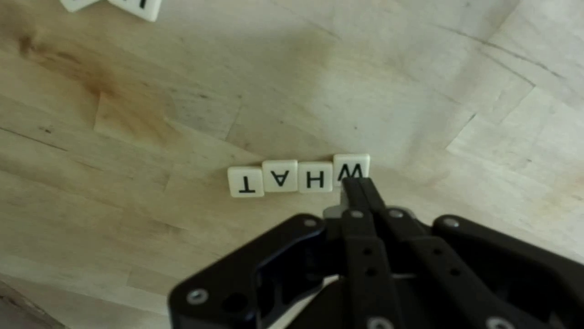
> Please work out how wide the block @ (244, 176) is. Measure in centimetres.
1.8 centimetres
